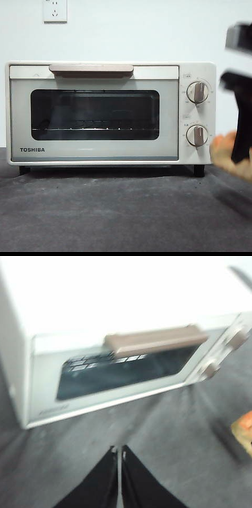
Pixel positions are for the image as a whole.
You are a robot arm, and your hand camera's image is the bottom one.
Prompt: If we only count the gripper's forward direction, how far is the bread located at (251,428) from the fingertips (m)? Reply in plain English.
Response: Counting only the direction the gripper points, the bread located at (251,428) is ahead of the jaw tips by 0.249 m.

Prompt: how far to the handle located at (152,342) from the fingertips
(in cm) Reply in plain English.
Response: The straight-line distance between the gripper tips and the handle located at (152,342) is 17.6 cm.

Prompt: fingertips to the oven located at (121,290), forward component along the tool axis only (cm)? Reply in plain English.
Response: The approach-axis offset between the TCP and the oven located at (121,290) is 20.8 cm.

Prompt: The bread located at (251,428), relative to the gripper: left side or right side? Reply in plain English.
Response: To grasp the bread located at (251,428), the jaws have to slide right.

